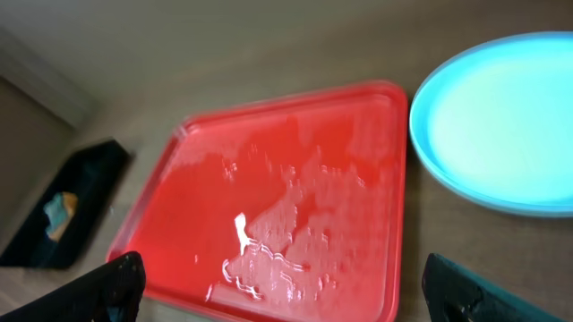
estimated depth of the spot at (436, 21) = 405 mm
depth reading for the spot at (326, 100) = 406 mm
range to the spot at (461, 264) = 230 mm
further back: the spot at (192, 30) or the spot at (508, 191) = the spot at (192, 30)
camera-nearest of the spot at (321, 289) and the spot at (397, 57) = the spot at (321, 289)
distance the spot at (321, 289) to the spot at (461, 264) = 119 mm
